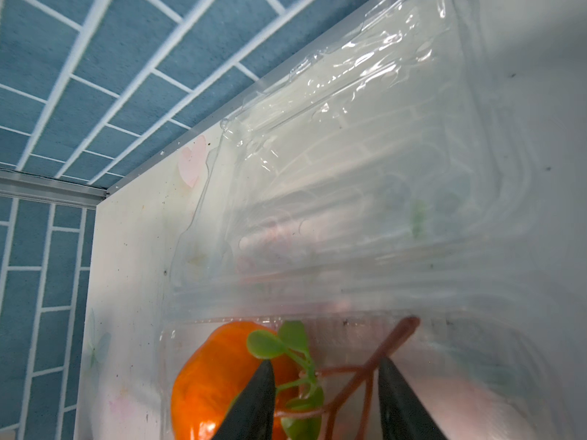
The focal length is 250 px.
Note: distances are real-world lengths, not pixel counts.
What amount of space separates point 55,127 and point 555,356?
469 millimetres

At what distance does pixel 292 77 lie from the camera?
0.627 feet

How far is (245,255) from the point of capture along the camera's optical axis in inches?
7.68

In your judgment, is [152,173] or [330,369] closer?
[330,369]

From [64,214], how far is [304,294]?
536 mm

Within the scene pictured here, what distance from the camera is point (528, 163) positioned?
3.55 inches

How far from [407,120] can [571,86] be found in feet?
0.202

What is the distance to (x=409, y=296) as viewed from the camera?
11.2cm

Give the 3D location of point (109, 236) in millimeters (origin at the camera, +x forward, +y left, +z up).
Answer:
(408, 277, -25)

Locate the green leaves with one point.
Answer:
(287,342)

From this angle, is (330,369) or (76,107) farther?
(76,107)

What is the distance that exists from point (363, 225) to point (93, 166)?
17.72 inches

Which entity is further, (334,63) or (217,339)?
(334,63)

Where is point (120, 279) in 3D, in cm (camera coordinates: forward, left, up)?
(35.7, 23.0, -7.6)

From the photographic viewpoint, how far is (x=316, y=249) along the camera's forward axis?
0.498 ft

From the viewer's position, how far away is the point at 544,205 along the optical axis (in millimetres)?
85

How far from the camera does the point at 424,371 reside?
0.338 ft

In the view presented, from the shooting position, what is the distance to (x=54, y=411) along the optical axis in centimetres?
43.4
